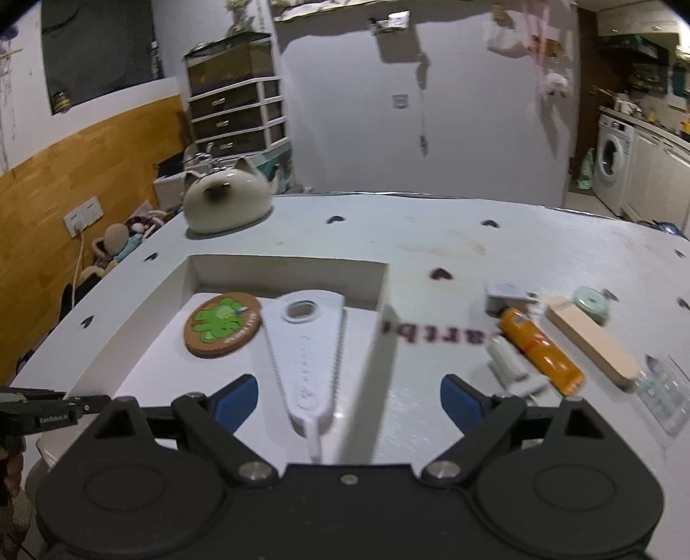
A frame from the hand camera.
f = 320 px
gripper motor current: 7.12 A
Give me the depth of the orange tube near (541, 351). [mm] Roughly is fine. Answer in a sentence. The camera is 257 millimeters from the orange tube near (541, 351).
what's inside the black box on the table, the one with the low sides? the box is white, not black; it holds a round brown disc and a white plastic tool
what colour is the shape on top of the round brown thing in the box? green
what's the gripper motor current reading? 7.12 A
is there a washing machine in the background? yes, over on the right
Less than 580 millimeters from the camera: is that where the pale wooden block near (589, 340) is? yes
